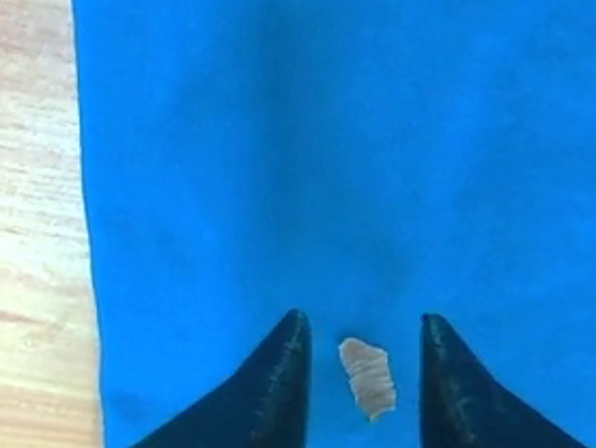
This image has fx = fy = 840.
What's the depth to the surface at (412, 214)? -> 15.6 cm
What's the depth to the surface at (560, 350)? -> 16.2 cm
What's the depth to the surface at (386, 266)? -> 16.1 cm
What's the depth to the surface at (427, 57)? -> 14.4 cm
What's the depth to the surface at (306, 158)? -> 15.2 cm
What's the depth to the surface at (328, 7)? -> 14.2 cm
